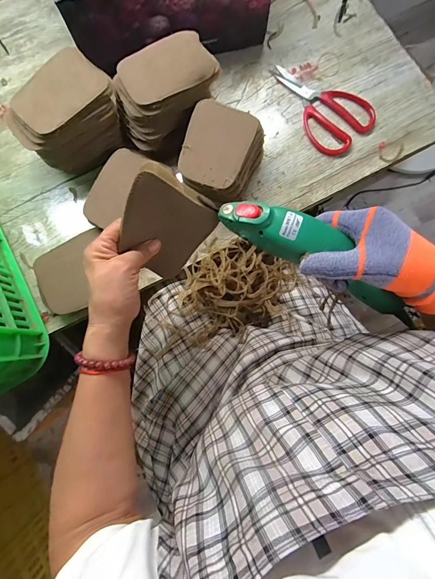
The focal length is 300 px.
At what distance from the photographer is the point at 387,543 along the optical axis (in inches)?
6.35

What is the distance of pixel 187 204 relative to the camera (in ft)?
1.000

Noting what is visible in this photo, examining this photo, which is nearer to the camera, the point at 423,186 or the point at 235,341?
the point at 235,341

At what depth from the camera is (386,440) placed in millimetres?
199

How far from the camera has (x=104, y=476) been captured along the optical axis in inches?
11.12

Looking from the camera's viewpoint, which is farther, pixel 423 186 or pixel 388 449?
pixel 423 186

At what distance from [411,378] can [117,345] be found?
270 mm

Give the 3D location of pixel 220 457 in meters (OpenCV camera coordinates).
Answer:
(0.002, 0.135, 0.242)

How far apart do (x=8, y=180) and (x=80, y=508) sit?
486 mm

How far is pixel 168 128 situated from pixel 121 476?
1.446 ft

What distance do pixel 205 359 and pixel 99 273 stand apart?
20.5 cm

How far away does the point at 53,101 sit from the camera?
0.403 m

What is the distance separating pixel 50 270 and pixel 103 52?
35.0cm

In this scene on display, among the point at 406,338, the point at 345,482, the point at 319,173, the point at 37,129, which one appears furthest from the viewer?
the point at 319,173

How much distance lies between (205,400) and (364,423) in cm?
24.8

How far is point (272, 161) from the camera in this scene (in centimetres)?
49.1

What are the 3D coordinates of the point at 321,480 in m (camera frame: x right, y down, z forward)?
(0.064, 0.117, 0.185)

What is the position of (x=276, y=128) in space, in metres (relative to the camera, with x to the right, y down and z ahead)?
(0.098, -0.266, 0.500)

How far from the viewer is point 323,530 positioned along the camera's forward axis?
15.5cm

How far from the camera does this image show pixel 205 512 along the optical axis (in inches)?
8.34

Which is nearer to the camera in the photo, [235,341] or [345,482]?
[345,482]

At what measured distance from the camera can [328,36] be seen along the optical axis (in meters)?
0.534

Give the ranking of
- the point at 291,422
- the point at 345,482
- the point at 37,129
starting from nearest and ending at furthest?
the point at 345,482
the point at 291,422
the point at 37,129
